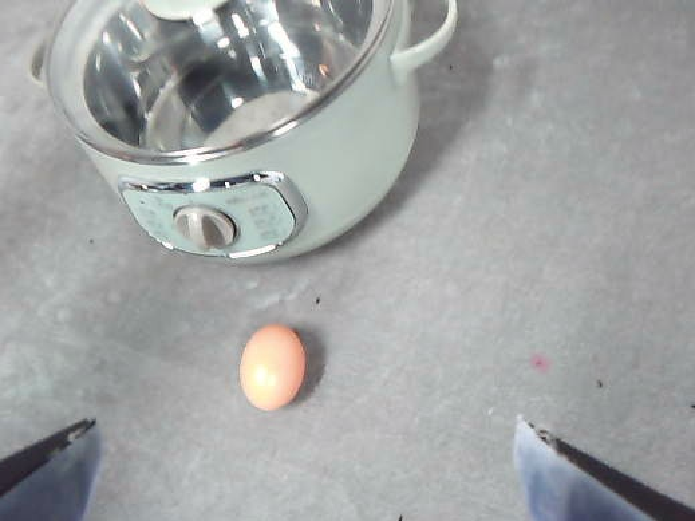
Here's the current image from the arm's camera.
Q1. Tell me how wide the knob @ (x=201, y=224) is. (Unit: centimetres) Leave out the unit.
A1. 3.9

